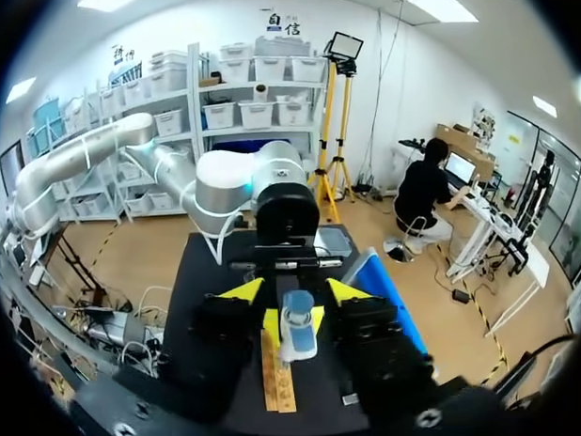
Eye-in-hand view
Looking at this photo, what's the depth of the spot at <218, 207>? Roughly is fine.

0.3 metres

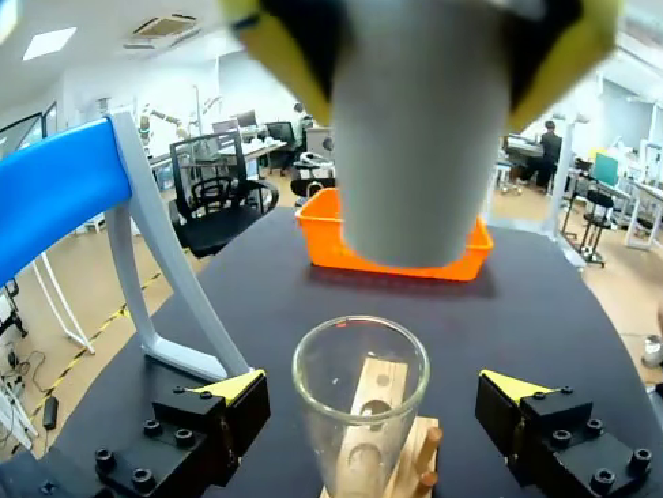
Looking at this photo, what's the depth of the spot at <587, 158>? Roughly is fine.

3.2 metres

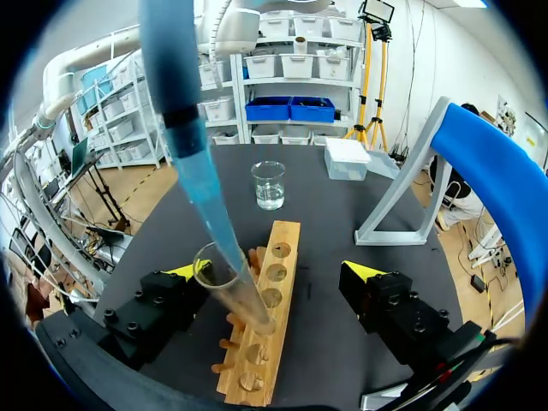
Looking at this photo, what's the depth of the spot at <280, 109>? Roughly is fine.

1.5 metres

